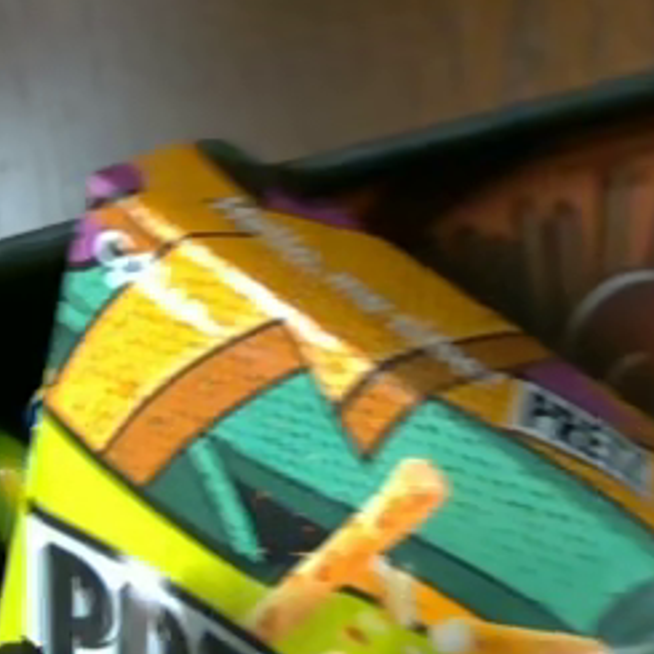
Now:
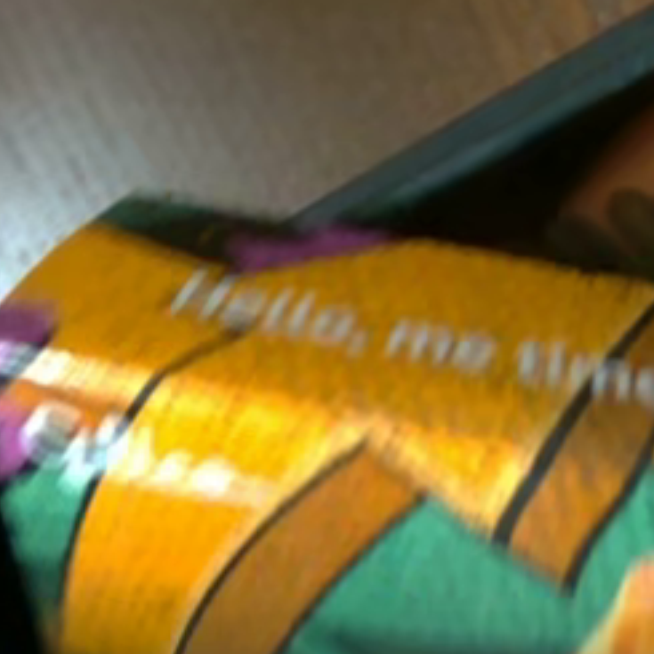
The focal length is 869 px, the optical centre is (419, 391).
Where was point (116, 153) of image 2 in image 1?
[102, 106]
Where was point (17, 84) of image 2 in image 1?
[40, 29]
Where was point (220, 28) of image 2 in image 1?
[216, 34]
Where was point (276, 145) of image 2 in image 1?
[235, 137]
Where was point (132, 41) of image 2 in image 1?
[143, 23]
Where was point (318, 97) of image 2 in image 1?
[279, 110]
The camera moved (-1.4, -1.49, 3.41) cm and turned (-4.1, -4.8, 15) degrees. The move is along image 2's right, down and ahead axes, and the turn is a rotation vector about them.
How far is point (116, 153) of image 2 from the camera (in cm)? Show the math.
In image 1: (102, 106)
Lens distortion: small
With the camera's turn undone = (102, 106) rotated by (4.1, 4.8, -15) degrees = (106, 129)
Shift in y = 129 - 153 = -24 px
Pixels from centre = 129 - 391 = -262 px
Depth = (focal length · move down - pixels from centre · move ahead) / shift = (869 · (-1.49) - (-262) · 3.41) / (-24) = (-1294.81 - (-893.42)) / (-24) = -401.39 / (-24) = 16.7 cm
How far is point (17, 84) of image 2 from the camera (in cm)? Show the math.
In image 1: (40, 29)
Lens distortion: small
With the camera's turn undone = (40, 29) rotated by (4.1, 4.8, -15) degrees = (27, 71)
Shift in y = 71 - 84 = -13 px
Pixels from centre = 71 - 391 = -320 px
Depth = (focal length · move down - pixels from centre · move ahead) / shift = (869 · (-1.49) - (-320) · 3.41) / (-13) = (-1294.81 - (-1091.2)) / (-13) = -203.61 / (-13) = 15.7 cm
